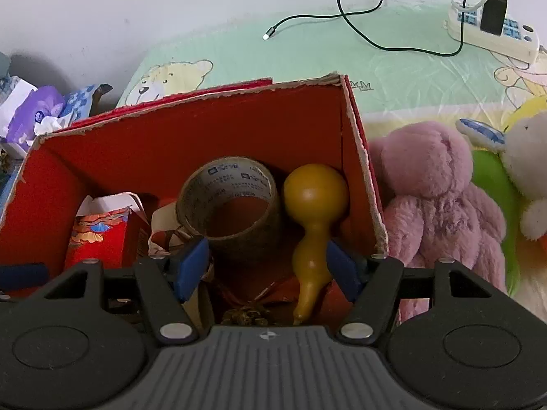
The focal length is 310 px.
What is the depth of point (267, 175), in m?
0.251
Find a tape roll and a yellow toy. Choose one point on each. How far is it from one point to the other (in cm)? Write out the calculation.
Tape roll: at (222, 180), depth: about 28.8 cm
Yellow toy: at (314, 190), depth: about 24.1 cm
Gap across the image: about 8.0 cm
Depth gap = 28.8 - 24.1 = 4.7 cm
Straight-line distance = sqrt(gap across the image^2 + depth gap^2) = sqrt(8.0^2 + 4.7^2) = 9.3 cm
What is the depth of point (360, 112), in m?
0.353
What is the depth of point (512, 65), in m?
0.348
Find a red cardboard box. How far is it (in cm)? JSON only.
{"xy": [144, 149], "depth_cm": 26.0}
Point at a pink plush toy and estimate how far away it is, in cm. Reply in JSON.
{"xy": [438, 214], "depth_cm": 15.4}
